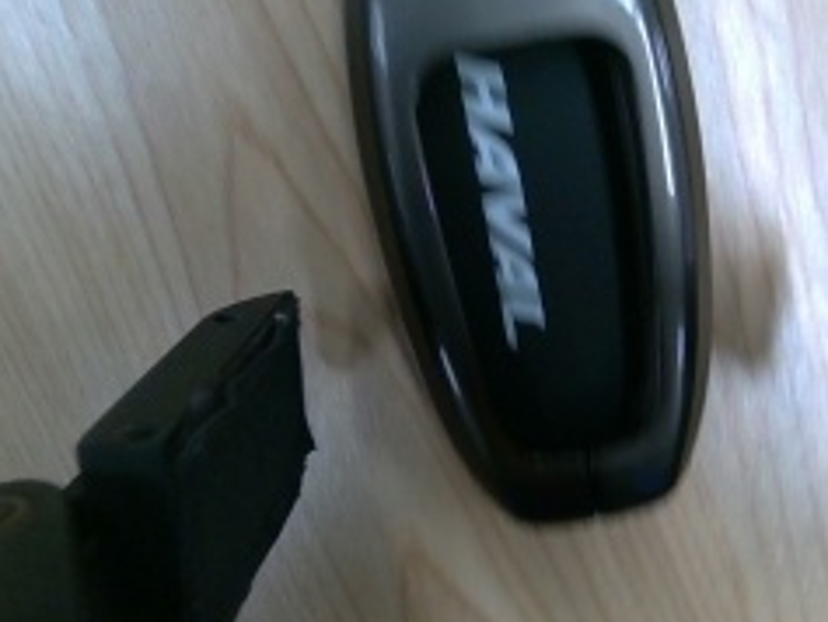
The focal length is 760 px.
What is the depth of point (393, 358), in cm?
11.6
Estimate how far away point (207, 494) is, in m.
0.067
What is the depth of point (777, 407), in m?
0.120
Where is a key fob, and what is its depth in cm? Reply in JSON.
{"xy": [525, 110], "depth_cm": 9.8}
